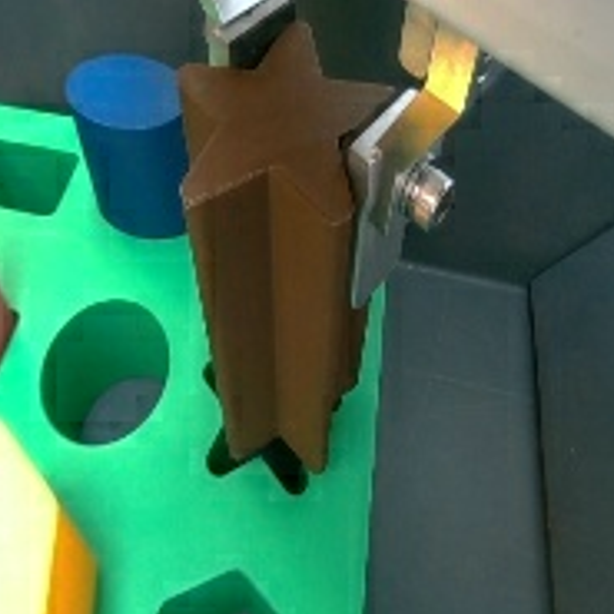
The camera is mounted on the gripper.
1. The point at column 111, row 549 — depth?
Roughly 17.8 cm.
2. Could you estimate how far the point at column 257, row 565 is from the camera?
Around 17.9 cm.
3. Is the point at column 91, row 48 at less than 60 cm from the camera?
yes
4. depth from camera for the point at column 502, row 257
Around 30.0 cm.
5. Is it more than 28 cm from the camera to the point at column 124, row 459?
no
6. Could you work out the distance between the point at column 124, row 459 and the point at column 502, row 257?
They're about 22.0 cm apart.
